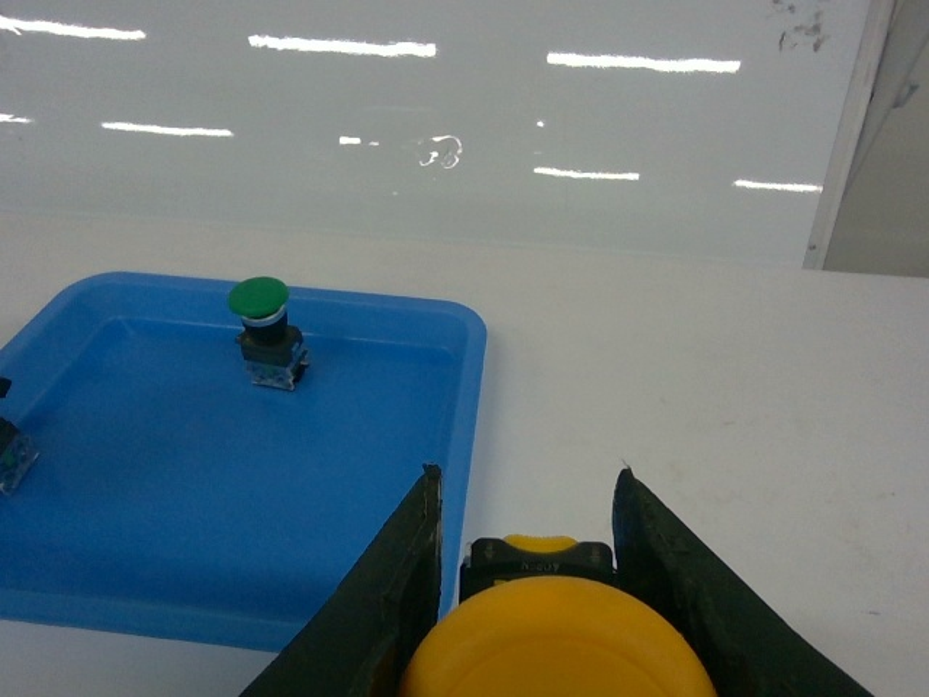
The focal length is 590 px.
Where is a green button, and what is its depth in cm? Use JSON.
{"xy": [256, 298], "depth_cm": 37.5}
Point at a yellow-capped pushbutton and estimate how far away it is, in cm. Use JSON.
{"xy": [543, 635], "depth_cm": 6.5}
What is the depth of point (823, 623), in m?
0.320
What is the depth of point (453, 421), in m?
0.366
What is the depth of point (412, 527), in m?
0.081
